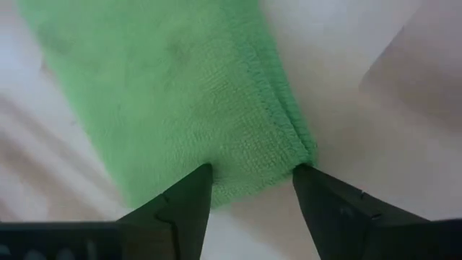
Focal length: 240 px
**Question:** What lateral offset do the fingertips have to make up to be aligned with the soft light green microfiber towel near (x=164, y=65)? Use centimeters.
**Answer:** left 4.3 cm

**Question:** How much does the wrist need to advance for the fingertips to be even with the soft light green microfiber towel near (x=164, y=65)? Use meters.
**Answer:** 0.017 m

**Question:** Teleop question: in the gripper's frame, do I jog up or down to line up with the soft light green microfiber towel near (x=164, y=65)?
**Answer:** up

